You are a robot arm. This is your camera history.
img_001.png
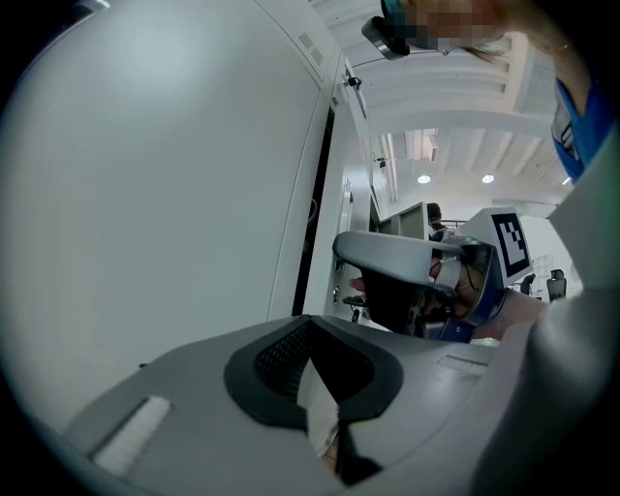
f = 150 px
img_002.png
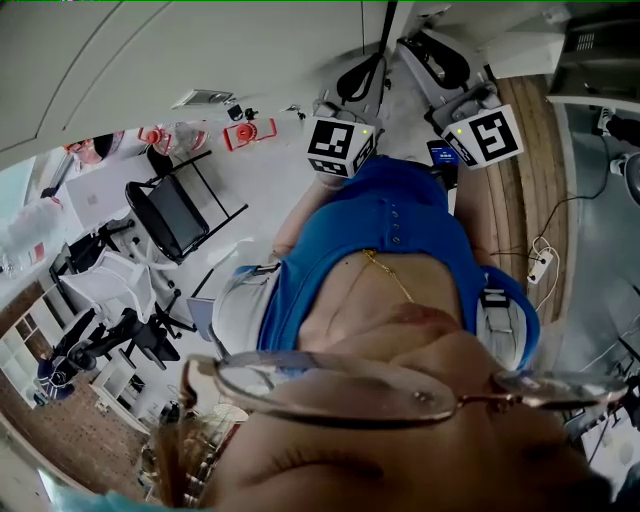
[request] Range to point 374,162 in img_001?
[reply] Approx. 0.471m
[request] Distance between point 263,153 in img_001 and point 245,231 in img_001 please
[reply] Approx. 0.059m
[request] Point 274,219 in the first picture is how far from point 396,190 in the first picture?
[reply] Approx. 6.869m
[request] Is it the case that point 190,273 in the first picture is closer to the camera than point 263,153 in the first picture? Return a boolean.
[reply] True
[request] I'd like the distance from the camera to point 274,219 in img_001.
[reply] Approx. 0.109m
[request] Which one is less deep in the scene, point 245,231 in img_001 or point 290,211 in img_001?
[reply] Point 245,231 in img_001
